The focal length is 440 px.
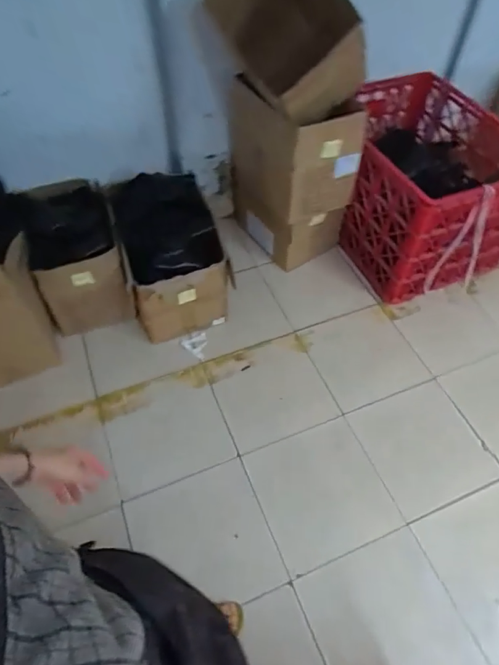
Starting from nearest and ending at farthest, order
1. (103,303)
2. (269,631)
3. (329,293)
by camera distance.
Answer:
(269,631)
(103,303)
(329,293)

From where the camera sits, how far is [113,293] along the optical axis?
5.318 ft

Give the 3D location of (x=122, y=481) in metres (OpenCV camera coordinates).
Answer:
(-0.408, 0.479, 1.416)

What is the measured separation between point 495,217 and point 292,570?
1.447m

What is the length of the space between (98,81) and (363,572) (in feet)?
5.998

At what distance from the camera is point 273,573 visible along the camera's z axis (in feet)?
4.154

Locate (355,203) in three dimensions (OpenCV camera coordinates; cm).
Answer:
(43.8, -53.1, 181.1)

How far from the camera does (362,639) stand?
1.232 metres

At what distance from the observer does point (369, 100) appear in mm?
2013

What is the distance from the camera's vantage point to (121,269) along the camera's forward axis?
156.2 centimetres

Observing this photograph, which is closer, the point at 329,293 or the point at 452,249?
the point at 452,249

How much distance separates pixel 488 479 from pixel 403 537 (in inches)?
13.98

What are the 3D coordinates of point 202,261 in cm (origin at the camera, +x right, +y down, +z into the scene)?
(-17.5, -26.2, 162.0)

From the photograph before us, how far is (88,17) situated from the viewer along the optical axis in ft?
4.459

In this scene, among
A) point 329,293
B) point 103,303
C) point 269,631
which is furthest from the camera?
point 329,293

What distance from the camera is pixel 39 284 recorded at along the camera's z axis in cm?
150.6

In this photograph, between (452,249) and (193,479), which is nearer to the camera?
(193,479)

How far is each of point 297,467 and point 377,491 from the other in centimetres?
26.3

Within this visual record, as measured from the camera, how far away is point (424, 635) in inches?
47.09

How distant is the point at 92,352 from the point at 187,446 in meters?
0.546

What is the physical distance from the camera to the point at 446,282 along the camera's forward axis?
1867 millimetres

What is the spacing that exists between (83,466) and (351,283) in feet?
4.776
